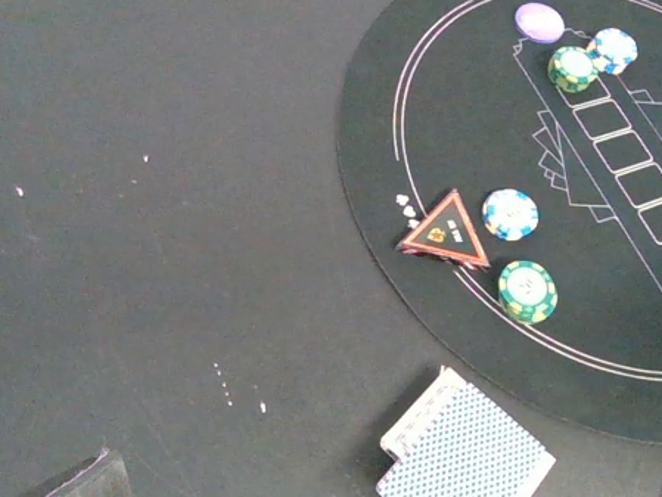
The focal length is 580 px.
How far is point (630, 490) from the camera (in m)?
0.380
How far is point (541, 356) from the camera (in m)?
0.406
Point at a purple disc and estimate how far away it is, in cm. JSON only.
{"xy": [540, 24], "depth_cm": 53.4}
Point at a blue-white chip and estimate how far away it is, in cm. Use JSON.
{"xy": [510, 214], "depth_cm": 43.7}
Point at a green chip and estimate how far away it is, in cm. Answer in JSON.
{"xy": [528, 291], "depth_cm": 40.5}
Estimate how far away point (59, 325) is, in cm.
36.5
